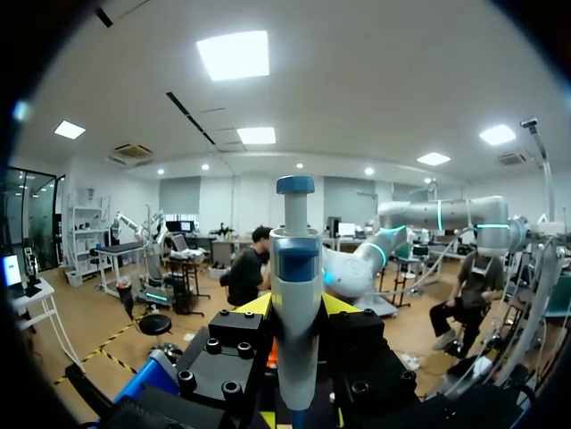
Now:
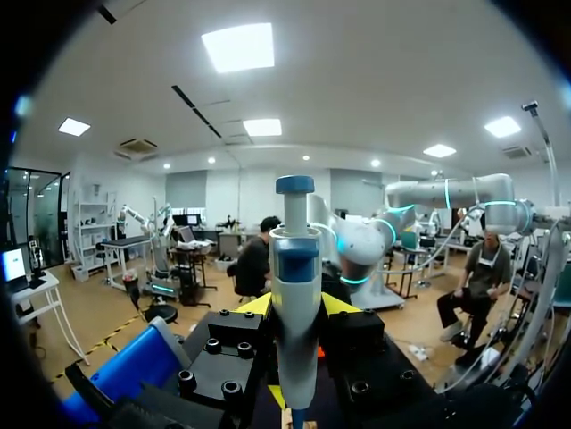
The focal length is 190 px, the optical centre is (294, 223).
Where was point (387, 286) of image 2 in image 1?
[380, 295]
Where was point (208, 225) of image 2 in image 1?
[201, 232]
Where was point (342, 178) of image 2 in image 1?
[335, 186]
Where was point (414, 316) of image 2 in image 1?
[407, 325]
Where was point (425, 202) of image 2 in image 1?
[417, 223]
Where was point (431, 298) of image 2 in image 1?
[424, 307]
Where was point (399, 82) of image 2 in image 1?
[394, 92]
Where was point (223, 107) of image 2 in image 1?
[217, 115]
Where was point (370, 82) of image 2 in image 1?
[365, 92]
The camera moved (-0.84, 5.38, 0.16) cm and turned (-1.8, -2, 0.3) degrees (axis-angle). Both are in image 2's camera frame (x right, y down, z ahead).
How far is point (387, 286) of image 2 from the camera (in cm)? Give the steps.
Match in image 1: (380, 295)
Lens distortion: too large to triangulate
Depth by eye ≈ 276.4 cm
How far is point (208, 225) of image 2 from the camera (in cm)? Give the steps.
Match in image 1: (201, 232)
Lens distortion: too large to triangulate
Depth by eye ≈ 523.5 cm
